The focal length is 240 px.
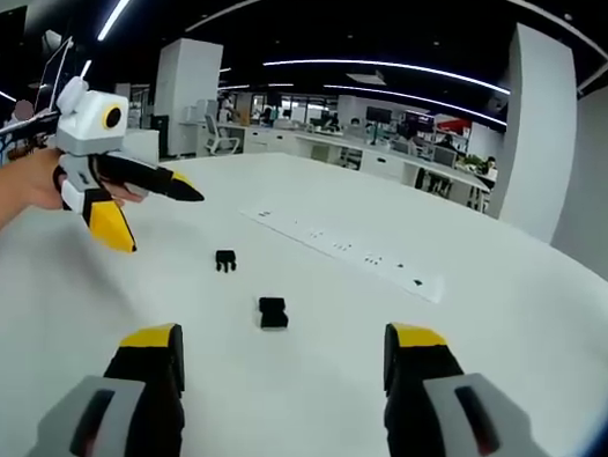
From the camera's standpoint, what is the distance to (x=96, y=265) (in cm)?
17.7

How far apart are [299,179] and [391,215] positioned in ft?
0.817

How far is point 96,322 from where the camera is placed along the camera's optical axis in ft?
0.403

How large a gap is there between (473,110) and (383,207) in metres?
5.817

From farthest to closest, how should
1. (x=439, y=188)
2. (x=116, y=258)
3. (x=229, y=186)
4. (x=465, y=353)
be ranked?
(x=439, y=188)
(x=229, y=186)
(x=116, y=258)
(x=465, y=353)

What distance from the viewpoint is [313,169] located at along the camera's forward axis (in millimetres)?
747

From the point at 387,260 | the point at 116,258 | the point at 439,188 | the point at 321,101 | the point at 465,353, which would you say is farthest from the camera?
the point at 321,101

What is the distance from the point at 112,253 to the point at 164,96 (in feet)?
16.507

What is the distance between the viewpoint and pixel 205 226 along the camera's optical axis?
0.971 feet

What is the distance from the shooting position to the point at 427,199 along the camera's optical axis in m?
0.633

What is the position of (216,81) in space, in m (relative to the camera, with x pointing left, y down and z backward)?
(1.727, -3.008, -4.093)

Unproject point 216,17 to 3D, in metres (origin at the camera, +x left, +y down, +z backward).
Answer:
(1.359, -3.513, -2.720)

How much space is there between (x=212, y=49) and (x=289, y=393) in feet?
17.949

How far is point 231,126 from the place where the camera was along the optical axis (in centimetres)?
302.9

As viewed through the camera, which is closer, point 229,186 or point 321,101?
point 229,186

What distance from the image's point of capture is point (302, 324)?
176 millimetres

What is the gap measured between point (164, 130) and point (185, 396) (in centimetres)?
491.4

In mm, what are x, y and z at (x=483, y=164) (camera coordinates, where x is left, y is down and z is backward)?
(-3365, -1133, -3505)

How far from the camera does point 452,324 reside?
18.7 cm

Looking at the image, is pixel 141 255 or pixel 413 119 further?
pixel 413 119

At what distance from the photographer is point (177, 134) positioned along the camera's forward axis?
389.2 centimetres

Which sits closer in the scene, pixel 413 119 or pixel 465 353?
pixel 465 353

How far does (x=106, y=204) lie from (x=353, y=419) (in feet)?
0.734
